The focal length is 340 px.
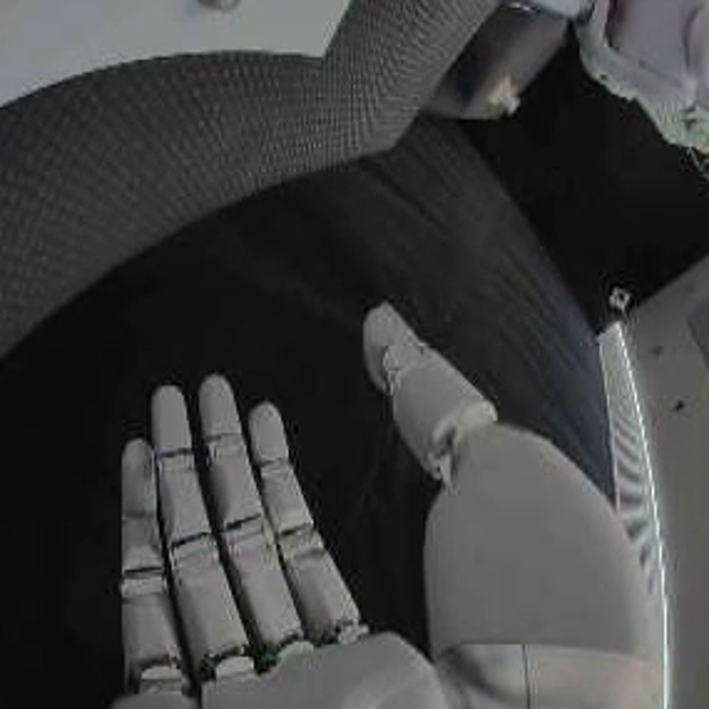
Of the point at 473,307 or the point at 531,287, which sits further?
the point at 531,287

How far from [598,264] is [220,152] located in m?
3.289

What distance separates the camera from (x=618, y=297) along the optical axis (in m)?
2.569

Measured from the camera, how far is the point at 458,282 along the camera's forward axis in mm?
1420

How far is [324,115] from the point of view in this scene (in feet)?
1.287

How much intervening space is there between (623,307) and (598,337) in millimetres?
347

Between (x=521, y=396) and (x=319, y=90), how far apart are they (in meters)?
1.348

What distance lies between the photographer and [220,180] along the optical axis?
307mm

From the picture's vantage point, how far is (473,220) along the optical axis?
5.868 ft

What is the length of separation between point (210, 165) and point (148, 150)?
0.264 ft

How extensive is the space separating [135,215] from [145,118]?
0.070 metres

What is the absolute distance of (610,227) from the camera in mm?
2392

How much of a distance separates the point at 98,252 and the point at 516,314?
1790 millimetres

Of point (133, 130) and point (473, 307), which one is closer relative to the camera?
point (133, 130)

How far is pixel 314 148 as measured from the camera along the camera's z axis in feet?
1.432

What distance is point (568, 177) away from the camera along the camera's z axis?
7.809ft

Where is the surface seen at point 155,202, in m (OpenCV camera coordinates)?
(-0.162, -0.106, 0.245)

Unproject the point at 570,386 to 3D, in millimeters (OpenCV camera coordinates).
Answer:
(1334, 108, 1796)

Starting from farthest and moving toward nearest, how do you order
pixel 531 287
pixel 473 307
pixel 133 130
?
1. pixel 531 287
2. pixel 473 307
3. pixel 133 130

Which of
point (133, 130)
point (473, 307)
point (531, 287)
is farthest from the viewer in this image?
point (531, 287)

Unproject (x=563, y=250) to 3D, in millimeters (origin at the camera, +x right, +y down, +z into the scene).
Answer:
(1810, -818, 2591)

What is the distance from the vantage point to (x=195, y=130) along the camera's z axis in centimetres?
23.4
